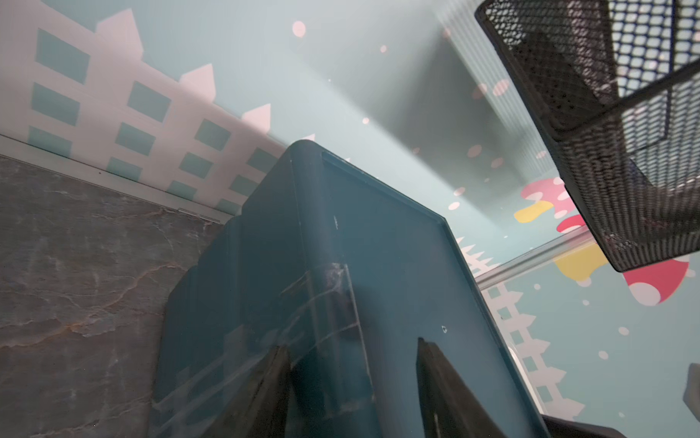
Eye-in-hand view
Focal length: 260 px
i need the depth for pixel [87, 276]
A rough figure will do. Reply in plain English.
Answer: Looking through the camera, pixel [87, 276] is about 22cm away.
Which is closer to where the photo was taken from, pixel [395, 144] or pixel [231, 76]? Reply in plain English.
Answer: Of pixel [395, 144] and pixel [231, 76], the lower depth value goes to pixel [231, 76].
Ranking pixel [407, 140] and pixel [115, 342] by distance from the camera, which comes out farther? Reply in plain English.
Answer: Out of pixel [407, 140] and pixel [115, 342], the one further from the camera is pixel [407, 140].
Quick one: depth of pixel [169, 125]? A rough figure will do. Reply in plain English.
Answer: The range from the camera to pixel [169, 125] is 27cm.
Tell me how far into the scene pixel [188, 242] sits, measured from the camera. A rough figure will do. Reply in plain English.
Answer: The depth of pixel [188, 242] is 30cm.
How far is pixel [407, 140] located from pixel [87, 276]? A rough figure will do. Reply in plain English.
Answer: A string stretched from pixel [407, 140] to pixel [87, 276] would measure 36cm.
